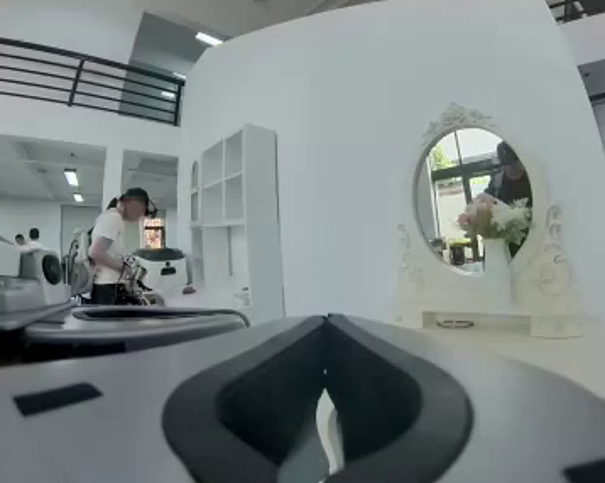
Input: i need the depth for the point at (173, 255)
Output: about 9.1 ft
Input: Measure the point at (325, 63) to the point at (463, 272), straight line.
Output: about 4.4 ft
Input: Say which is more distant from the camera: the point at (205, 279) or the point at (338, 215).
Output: the point at (205, 279)
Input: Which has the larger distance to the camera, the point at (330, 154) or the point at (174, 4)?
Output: the point at (174, 4)
